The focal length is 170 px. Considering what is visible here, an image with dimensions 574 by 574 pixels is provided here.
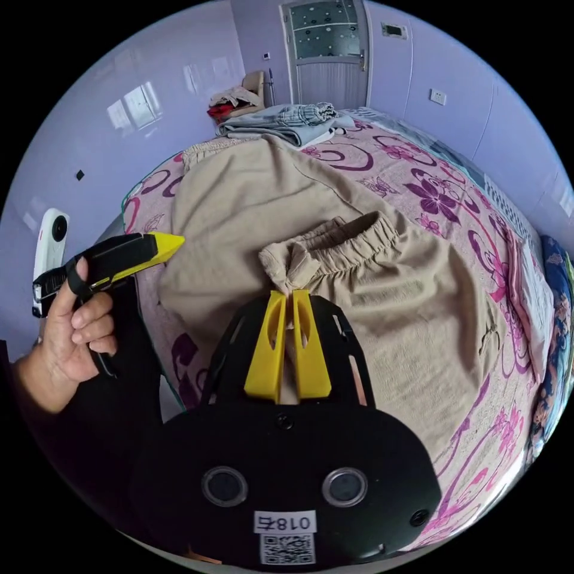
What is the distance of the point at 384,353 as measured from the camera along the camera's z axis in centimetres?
14.3

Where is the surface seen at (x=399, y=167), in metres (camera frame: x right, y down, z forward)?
(0.266, -0.301, 0.284)

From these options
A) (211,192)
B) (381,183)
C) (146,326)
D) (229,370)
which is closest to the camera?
(229,370)

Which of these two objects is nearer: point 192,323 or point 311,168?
point 192,323

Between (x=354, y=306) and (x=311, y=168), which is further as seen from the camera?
(x=311, y=168)

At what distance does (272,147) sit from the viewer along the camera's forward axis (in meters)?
0.257

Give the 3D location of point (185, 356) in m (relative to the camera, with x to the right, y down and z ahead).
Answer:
(-0.117, 0.072, 0.162)

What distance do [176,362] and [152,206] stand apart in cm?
32.3

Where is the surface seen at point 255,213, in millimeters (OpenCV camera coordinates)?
(-43, -104, 204)

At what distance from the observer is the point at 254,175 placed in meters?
0.233

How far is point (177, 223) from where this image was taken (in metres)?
0.219

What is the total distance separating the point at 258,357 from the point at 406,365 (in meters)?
0.156

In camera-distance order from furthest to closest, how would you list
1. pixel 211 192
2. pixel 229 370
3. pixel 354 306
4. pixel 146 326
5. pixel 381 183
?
pixel 381 183 → pixel 211 192 → pixel 146 326 → pixel 354 306 → pixel 229 370

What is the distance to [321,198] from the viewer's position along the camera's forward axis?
21.9 centimetres

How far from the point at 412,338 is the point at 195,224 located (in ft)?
1.002

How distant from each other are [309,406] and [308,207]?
0.738 ft

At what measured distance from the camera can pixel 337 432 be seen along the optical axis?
41mm

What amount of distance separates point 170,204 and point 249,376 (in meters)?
0.344

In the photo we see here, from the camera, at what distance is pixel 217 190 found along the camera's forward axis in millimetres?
223

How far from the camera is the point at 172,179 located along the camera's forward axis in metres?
0.295

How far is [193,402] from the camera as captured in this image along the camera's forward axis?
0.487 ft

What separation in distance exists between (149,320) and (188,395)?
117mm

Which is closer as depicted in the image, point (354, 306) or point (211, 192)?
point (354, 306)
